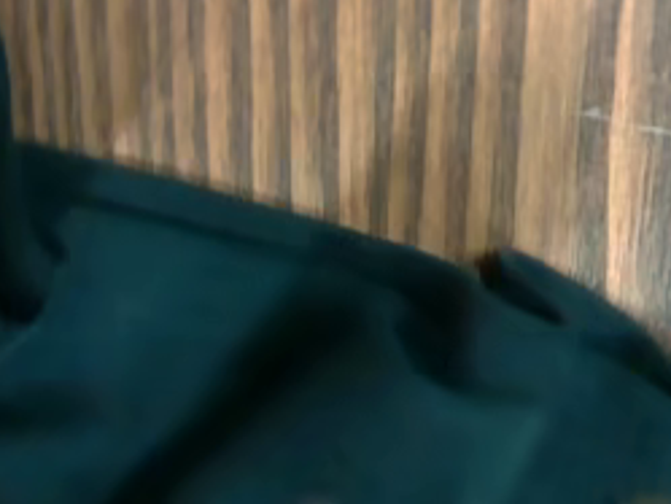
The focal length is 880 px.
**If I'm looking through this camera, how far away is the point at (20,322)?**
17.9 centimetres

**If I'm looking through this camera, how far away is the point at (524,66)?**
15.3 centimetres

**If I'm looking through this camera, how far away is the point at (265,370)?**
17.8 centimetres

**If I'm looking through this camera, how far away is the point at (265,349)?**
17.7 centimetres

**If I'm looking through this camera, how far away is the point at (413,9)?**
15.3 centimetres

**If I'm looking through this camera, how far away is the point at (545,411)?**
17.1 centimetres

